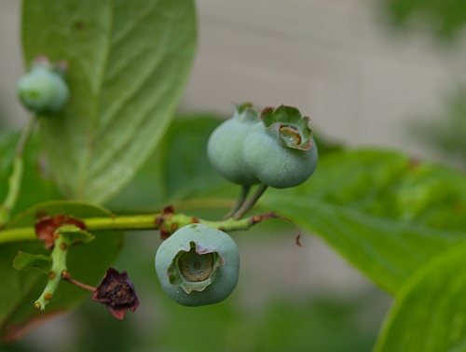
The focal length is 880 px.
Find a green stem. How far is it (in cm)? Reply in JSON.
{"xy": [54, 272], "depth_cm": 12.8}
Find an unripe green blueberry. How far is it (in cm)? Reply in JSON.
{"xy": [198, 265], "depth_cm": 12.1}
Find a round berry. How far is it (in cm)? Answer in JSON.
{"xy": [233, 146], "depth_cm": 13.6}
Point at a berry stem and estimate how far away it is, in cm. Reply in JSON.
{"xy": [250, 202], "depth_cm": 13.3}
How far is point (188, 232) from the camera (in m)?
0.119
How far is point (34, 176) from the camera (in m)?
0.180
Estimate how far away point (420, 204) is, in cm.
19.6
